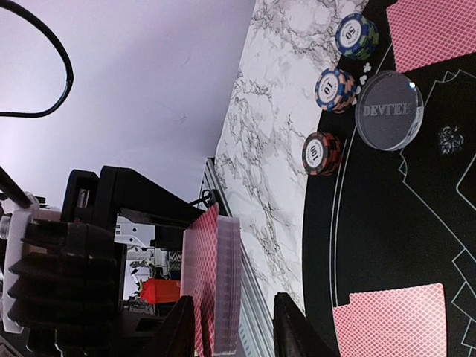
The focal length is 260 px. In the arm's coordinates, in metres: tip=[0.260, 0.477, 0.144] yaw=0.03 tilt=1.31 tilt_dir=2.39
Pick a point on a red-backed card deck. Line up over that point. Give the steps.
Red-backed card deck: at (397, 321)
Spot straight below the gripper: (410, 270)
Offset right in the image: about -0.011 m
Offset up in the image: about -0.038 m
Image right, in the arm's axes = (cos(yaw), sin(yaw)) = (cos(0.03), sin(0.03)) = (1.000, 0.030)
Image up, in the arm's axes = (-sin(yaw), cos(yaw)) = (-0.030, 1.000)
Move = offset right * image right + offset up * image up = -0.011 * (1.000, 0.030) + (-0.038) * (-0.030, 1.000) = (-0.010, -0.038) m
New position = tip + move = (0.260, 0.477) + (-0.010, -0.038) = (0.250, 0.439) m
Length of the move = sqrt((-0.010)^2 + (-0.038)^2) = 0.039 m
Lined up to begin with (within 0.02 m)? 0.039 >= 0.02, so no
